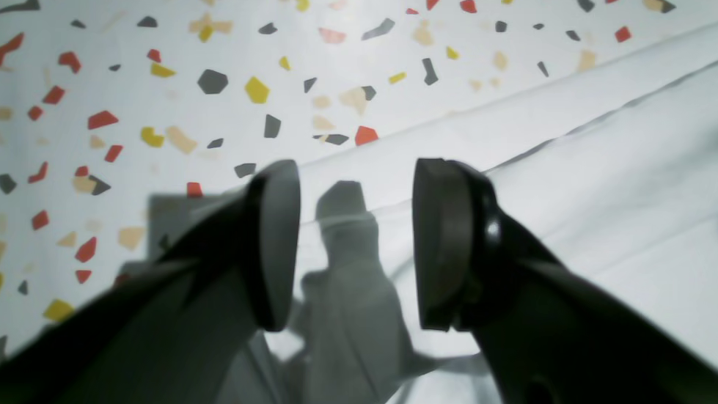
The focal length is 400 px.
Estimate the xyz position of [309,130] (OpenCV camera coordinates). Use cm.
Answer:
(-2.5, -3.6, 20.3)

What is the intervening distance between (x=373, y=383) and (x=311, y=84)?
14.7cm

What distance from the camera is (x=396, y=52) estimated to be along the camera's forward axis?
21.1 cm

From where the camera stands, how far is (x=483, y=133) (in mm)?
202

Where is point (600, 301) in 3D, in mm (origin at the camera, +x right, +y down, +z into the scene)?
(39, 16, 63)

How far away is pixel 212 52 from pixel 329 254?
0.400 feet

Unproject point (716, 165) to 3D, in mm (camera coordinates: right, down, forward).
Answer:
(179, -18, 195)

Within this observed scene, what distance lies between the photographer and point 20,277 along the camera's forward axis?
187mm

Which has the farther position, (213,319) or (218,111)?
(218,111)

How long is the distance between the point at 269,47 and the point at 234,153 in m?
0.06

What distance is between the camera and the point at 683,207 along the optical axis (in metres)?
0.19

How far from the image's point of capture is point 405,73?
20.9 cm

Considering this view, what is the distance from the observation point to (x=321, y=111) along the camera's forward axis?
205 mm

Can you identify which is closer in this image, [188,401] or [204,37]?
[188,401]

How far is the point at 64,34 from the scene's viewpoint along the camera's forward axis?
0.699 feet

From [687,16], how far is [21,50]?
355mm

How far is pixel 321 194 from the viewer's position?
7.68 inches

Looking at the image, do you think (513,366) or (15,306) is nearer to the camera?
(513,366)

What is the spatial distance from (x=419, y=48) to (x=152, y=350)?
19.3cm

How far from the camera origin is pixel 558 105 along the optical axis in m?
0.21

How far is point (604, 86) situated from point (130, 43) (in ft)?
0.81
